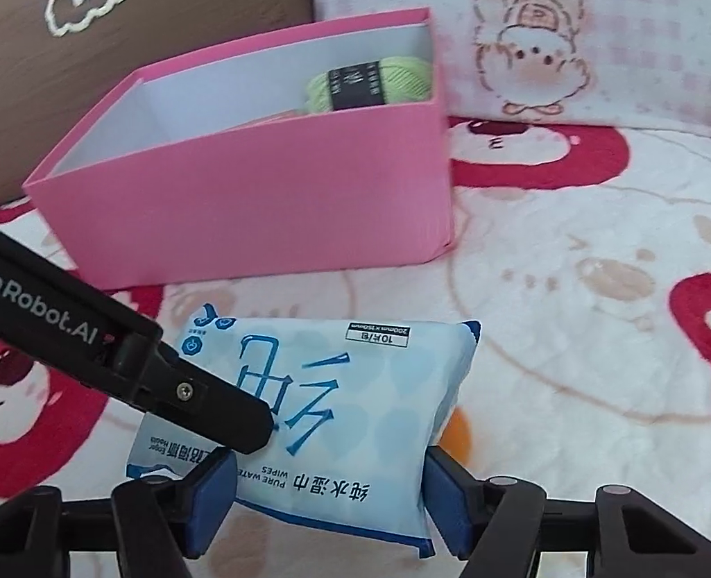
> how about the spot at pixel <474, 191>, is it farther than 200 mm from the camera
yes
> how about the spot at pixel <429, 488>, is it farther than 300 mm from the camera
no
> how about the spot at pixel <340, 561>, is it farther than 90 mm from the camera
yes
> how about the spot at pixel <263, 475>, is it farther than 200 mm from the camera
no
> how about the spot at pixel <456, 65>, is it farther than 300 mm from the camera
yes
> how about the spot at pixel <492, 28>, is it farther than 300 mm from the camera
yes
